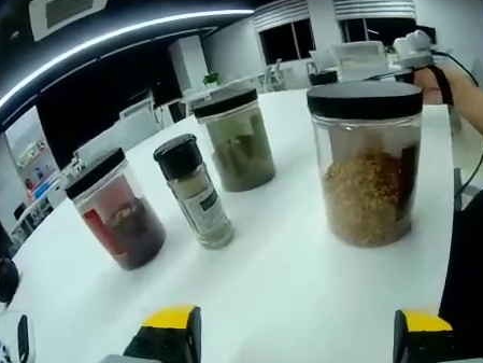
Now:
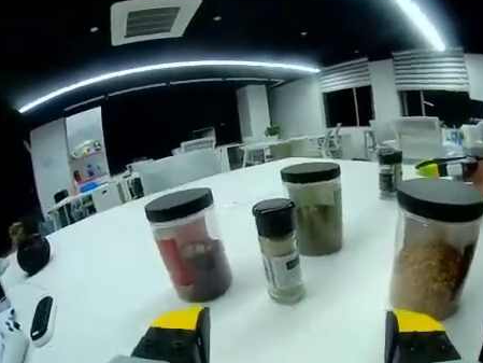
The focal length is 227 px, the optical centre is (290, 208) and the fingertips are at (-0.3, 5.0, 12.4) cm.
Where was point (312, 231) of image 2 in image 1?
[237, 166]
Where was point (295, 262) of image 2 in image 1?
[211, 200]
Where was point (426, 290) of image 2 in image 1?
[363, 208]
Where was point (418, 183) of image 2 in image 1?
[337, 86]
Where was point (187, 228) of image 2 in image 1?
[106, 195]
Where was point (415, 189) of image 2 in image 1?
[331, 91]
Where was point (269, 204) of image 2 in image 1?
[170, 144]
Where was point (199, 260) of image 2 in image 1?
[126, 224]
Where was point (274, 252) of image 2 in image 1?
[186, 194]
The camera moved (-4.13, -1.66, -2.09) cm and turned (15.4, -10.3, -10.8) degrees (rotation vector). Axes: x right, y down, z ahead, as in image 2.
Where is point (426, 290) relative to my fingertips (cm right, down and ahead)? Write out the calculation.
Same point in image 1: (363, 208)
Lens distortion: too large to triangulate
Estimated depth ≈ 16.1 cm
Right of the camera ≈ 11.8 cm
Down from the camera ≈ 7.0 cm
Offset = (right, down, depth) - fingertips = (11.8, 7.0, 16.1) - (-0.3, 5.0, 12.4) = (12.1, 2.0, 3.7) cm
Would closing now pinch that exact spot? no
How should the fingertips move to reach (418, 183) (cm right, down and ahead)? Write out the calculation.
Same point in image 1: (337, 86)
Lens distortion: too large to triangulate
Estimated depth ≈ 18.1 cm
Right of the camera ≈ 11.7 cm
Down from the camera ≈ -2.3 cm
Offset = (right, down, depth) - fingertips = (11.7, -2.3, 18.1) - (-0.3, 5.0, 12.4) = (12.0, -7.3, 5.7) cm
Would closing now pinch that exact spot? no
